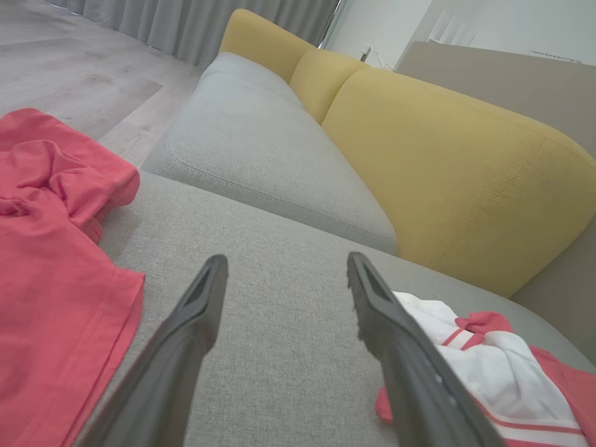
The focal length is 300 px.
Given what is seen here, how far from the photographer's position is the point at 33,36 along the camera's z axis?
5.675 ft

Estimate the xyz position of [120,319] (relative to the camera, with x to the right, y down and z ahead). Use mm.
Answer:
(-108, 59, 177)

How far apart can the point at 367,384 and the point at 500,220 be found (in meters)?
0.54

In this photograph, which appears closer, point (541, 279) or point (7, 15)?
point (541, 279)

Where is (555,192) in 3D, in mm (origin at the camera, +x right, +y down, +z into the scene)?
(502, -61, 598)

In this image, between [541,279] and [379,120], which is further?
[379,120]

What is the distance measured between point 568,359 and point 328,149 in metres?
0.76

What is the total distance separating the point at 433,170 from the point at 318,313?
1.998ft

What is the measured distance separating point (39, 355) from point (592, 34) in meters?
1.68

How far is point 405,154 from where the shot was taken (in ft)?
2.86

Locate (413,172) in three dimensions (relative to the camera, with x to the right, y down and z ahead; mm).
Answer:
(303, -134, 815)

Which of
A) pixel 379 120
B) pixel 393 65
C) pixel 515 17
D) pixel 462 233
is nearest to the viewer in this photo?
pixel 462 233

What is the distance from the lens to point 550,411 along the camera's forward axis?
21.6 centimetres

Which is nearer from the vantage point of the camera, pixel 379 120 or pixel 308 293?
pixel 308 293

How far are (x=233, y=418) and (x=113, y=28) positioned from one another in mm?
3872

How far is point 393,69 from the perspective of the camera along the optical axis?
1.76 meters

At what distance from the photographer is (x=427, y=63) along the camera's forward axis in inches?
58.54

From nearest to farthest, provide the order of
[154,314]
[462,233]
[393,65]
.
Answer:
[154,314] → [462,233] → [393,65]

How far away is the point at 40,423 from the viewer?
12.4 cm

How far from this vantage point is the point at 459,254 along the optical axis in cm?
66.4

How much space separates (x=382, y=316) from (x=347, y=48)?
2.90 meters

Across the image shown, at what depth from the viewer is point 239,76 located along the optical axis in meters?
1.46

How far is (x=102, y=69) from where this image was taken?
1.76 m
